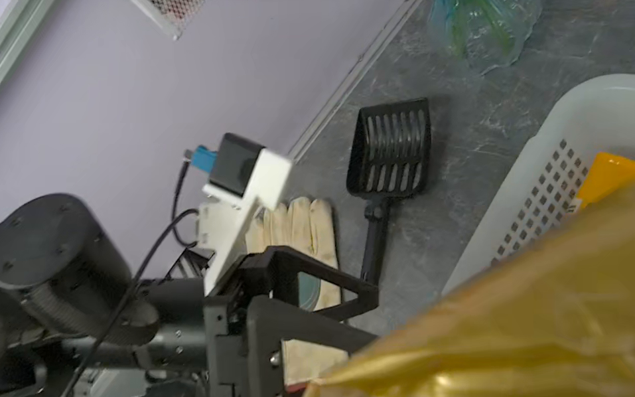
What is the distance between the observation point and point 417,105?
1.788ft

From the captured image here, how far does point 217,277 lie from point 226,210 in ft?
0.125

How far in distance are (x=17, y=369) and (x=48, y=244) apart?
0.303 ft

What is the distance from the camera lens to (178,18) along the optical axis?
0.418m

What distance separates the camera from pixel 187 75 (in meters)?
0.581

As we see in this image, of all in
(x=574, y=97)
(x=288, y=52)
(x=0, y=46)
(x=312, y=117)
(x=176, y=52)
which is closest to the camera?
(x=574, y=97)

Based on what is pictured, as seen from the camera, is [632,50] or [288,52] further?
[288,52]

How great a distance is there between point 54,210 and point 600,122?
1.248 ft

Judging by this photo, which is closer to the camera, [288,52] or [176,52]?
[176,52]

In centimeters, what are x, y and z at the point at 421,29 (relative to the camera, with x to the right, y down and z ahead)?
(13.2, -20.9, 62.8)

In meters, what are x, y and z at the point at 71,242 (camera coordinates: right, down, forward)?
(-0.125, 0.021, 0.211)

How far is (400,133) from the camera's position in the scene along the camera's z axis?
1.847 ft

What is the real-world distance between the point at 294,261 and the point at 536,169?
0.194 metres

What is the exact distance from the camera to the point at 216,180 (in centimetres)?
25.8

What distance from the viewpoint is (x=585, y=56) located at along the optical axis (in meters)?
0.494

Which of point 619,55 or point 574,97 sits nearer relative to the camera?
point 574,97

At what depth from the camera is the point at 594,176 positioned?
372mm

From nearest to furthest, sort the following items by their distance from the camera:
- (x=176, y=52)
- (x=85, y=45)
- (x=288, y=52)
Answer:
1. (x=85, y=45)
2. (x=176, y=52)
3. (x=288, y=52)

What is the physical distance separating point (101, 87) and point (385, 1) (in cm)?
42.8

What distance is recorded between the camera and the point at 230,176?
257 millimetres

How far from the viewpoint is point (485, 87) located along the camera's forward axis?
1.770 feet

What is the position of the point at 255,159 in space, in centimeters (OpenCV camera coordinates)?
(-3.7, -2.1, 25.7)

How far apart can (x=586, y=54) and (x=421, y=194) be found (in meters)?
0.202
